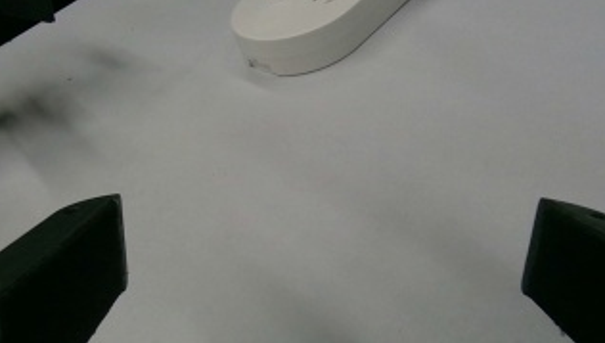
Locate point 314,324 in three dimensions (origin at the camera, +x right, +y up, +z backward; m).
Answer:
(0.005, -0.063, -0.172)

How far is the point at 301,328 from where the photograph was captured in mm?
173

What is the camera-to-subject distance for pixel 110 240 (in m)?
0.084

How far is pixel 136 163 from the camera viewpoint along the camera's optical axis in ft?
0.894

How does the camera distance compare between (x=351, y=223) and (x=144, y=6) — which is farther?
(x=144, y=6)

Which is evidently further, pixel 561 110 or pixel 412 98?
pixel 412 98

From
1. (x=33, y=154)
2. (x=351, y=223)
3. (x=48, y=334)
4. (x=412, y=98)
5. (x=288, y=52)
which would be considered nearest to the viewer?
(x=48, y=334)

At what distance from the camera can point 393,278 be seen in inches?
6.94

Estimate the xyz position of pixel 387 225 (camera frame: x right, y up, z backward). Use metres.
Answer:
(0.039, -0.025, -0.194)

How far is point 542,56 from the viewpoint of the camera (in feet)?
0.774

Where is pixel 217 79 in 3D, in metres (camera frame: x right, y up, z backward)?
(-0.065, 0.069, -0.312)

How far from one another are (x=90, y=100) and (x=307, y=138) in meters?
0.210

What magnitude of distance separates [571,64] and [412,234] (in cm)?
13.2

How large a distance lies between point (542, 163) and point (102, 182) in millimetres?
253

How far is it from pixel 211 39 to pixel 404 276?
267mm

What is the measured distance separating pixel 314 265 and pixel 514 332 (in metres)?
0.081

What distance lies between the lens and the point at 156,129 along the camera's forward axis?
0.955ft

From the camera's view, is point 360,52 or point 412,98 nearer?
point 412,98

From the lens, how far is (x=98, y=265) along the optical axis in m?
0.079

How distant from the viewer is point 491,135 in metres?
0.211

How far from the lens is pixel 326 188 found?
217mm

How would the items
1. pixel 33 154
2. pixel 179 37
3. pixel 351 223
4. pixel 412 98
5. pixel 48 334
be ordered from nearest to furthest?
pixel 48 334, pixel 351 223, pixel 412 98, pixel 33 154, pixel 179 37

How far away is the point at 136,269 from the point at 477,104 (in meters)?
0.201
